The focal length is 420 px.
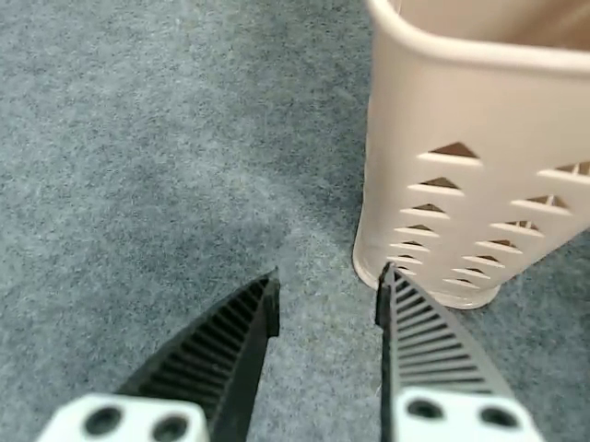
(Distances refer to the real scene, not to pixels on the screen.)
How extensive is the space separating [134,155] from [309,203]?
11.2cm

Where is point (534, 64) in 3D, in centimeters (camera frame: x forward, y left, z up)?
(6.5, -3.7, 2.4)

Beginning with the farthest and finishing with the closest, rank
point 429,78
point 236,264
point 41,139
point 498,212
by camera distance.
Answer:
point 41,139, point 236,264, point 498,212, point 429,78

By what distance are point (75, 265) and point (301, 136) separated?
0.476 ft

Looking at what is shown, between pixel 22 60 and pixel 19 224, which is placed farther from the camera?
pixel 22 60

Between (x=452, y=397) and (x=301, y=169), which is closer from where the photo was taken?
(x=452, y=397)

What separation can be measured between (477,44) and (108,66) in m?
0.28

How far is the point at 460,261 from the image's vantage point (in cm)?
14.9

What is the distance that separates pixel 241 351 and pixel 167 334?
11.6cm

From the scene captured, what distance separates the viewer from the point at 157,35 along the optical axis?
0.969ft

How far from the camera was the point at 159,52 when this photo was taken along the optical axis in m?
0.29

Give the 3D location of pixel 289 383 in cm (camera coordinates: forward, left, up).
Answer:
(19.1, 0.1, -7.5)

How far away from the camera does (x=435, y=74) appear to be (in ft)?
0.24

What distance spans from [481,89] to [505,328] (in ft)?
0.52

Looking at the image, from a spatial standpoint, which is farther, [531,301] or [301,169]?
[301,169]

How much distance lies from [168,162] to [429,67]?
0.20 metres

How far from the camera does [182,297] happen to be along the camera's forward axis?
0.697 feet

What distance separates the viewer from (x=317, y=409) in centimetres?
18.6

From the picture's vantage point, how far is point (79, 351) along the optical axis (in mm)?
204

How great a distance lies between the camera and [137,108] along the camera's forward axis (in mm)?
268

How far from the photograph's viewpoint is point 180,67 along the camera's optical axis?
281mm

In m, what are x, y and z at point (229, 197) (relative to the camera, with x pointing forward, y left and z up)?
(0.236, 0.036, 0.013)

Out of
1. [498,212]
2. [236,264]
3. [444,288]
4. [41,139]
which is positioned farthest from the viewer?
[41,139]
